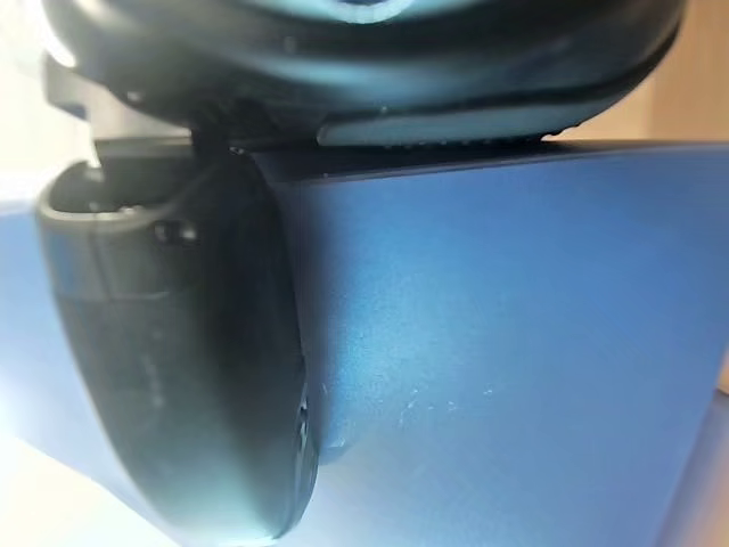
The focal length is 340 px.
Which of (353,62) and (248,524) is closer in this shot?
(353,62)

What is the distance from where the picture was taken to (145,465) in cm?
6.1

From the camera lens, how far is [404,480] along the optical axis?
0.095m

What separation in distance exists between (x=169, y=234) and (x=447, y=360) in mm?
65

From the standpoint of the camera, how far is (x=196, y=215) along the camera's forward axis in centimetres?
4.3

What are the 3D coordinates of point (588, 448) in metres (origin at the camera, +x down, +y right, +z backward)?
(0.051, 0.065, -0.103)

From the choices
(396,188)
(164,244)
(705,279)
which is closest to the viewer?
(164,244)

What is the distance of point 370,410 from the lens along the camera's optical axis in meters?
0.085

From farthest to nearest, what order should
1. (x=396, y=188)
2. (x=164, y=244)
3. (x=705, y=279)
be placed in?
1. (x=705, y=279)
2. (x=396, y=188)
3. (x=164, y=244)

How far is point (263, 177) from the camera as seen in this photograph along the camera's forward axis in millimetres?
59

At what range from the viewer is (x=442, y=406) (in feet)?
0.288

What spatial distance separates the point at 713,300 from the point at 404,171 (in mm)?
95

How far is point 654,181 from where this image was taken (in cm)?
7.8

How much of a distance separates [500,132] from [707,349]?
0.091m

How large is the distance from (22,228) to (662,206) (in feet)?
0.473

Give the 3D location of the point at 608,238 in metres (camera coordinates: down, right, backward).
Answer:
(-0.009, 0.055, -0.080)

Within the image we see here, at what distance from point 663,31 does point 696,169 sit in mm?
42

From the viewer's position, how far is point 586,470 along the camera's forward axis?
10.6 centimetres

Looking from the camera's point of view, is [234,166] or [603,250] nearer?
[234,166]

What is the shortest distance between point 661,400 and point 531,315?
57 millimetres

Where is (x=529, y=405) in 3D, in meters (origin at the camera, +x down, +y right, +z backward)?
(0.034, 0.042, -0.092)

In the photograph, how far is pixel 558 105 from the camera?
0.195 feet

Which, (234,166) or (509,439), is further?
(509,439)
